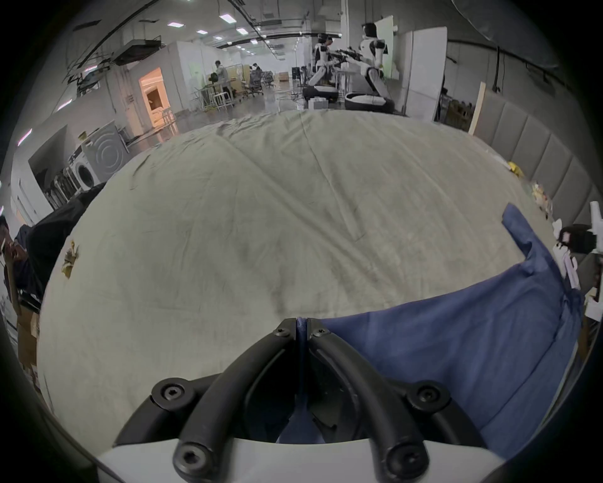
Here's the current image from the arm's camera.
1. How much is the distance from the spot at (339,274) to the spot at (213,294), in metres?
Somewhere around 0.124 m.
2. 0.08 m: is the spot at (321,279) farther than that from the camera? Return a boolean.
true
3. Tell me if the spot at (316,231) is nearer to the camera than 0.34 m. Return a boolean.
true
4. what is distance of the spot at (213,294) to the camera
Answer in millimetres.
It's roughly 156 mm from the lens.
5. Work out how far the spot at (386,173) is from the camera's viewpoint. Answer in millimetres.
Close to 276 mm.
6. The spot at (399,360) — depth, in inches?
Roughly 4.0 in.
